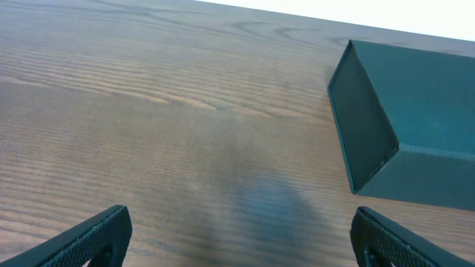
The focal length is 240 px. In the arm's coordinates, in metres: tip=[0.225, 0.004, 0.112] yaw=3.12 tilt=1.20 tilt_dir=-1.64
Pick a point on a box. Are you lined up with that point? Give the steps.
Box: at (401, 89)
Going straight down, the gripper lands: below the image
Gap right in the image ≈ 0.172 m
Gap up in the image ≈ 0.160 m
Image right, in the arm's axes = (cos(yaw), sin(yaw)) = (cos(3.12), sin(3.12)) = (-1.000, 0.022)
Image up, in the arm's axes = (-sin(yaw), cos(yaw)) = (-0.022, -1.000)
Move = gap right × image right + gap up × image up = 0.172 × (-1.000, 0.022) + 0.160 × (-0.022, -1.000) = (-0.176, -0.156) m
New position = tip + move = (0.225, 0.004) + (-0.176, -0.156) = (0.049, -0.152) m
Distance to move = √((-0.176)² + (-0.156)²) = 0.235 m
Lined up (within 0.02 m)? 0.235 ≥ 0.02, so no
